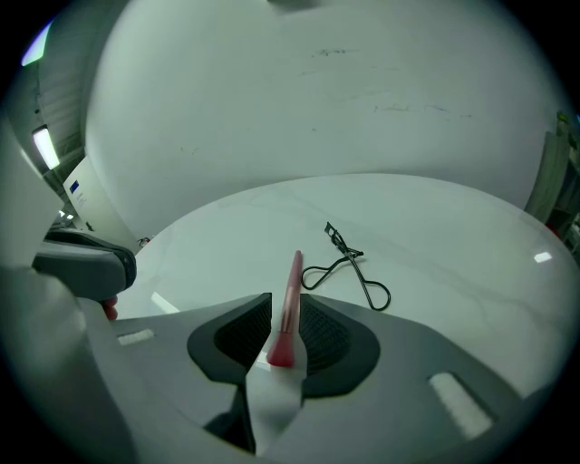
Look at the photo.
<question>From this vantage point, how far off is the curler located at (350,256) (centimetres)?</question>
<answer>13.2 cm</answer>
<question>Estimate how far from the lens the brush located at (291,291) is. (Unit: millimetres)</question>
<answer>123 mm</answer>
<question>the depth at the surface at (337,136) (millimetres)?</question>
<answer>286 mm</answer>
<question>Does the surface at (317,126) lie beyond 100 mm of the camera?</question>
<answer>Yes</answer>
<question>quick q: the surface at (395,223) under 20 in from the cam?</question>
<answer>Yes</answer>
